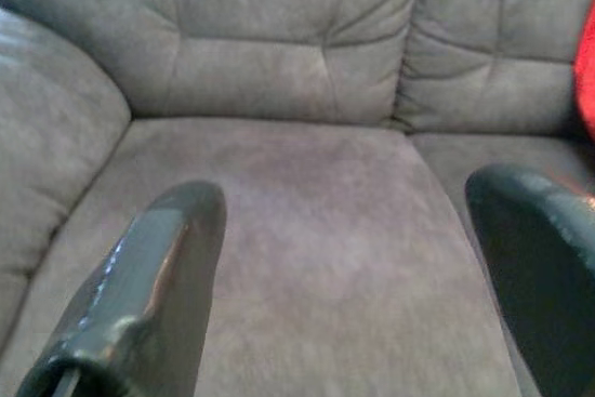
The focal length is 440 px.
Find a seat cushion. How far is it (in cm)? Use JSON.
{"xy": [355, 335], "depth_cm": 40.2}
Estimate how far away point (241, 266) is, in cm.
43.6
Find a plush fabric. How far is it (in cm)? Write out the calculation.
Location: (499, 16)
Endpoints: (408, 40), (576, 43)
Apparent span = √((576 - 408)² + (43 - 40)²) = 168 px
Physical span ≈ 27.0 cm
Depth = focal length × physical span / apparent span = 440 × 27.0 / 168 = 70.7 cm
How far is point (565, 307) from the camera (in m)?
0.066
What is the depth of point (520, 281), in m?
0.078
